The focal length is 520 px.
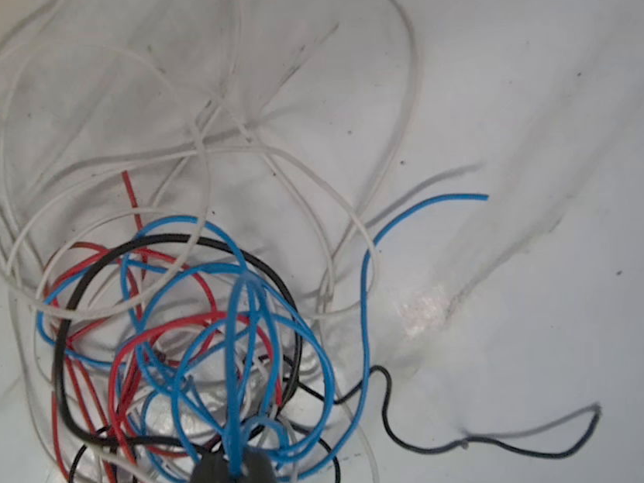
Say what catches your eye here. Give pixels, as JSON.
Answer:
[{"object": "blue cable", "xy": [236, 365]}]

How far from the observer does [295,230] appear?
0.182 m

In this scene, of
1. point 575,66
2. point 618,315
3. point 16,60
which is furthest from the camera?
point 618,315

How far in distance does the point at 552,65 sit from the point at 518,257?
61 mm

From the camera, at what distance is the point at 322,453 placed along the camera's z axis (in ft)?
0.671

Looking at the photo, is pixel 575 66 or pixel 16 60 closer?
pixel 16 60

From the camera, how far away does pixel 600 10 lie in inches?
7.00

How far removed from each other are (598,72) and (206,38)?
128mm

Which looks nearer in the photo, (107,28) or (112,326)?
(107,28)

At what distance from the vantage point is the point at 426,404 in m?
0.205

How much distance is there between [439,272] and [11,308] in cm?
15.3

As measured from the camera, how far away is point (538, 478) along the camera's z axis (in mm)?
218

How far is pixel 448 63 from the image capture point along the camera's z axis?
17.5 cm

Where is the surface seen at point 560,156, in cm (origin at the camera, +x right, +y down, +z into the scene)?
(7.7, -2.8, 18.8)

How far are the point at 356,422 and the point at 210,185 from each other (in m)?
0.096

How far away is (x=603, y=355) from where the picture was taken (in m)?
0.209

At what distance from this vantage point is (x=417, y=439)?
209 mm

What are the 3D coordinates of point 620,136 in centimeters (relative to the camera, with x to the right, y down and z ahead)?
(9.6, -3.3, 18.9)
